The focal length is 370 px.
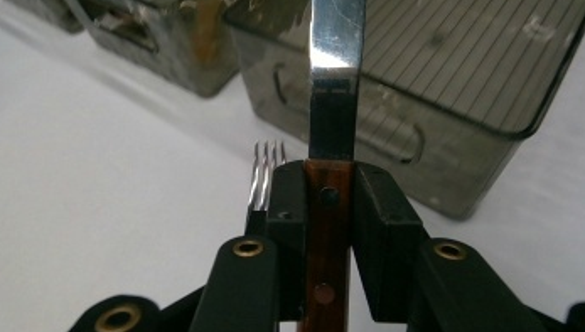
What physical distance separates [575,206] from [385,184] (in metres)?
0.163

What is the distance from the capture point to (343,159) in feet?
0.296

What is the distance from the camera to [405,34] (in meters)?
0.277

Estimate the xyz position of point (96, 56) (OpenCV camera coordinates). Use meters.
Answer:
(-0.173, -0.097, 0.322)

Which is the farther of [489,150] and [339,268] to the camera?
[489,150]

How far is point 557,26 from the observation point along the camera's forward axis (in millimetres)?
260

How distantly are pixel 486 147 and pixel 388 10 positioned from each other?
0.192 meters

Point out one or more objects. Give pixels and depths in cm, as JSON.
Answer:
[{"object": "wooden handle", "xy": [322, 257], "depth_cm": 9.1}]

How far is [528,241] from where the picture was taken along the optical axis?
18.2 centimetres

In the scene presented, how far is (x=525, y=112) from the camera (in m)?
0.225

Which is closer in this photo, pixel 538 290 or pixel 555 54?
pixel 538 290

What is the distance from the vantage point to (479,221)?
19.1cm

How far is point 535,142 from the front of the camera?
213mm

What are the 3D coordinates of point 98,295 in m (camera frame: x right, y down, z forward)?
(-0.107, 0.072, 0.201)

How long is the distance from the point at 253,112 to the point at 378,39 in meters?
0.113

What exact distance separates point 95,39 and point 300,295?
1.093 feet

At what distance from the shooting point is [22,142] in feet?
0.912

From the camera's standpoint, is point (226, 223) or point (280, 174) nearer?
point (280, 174)
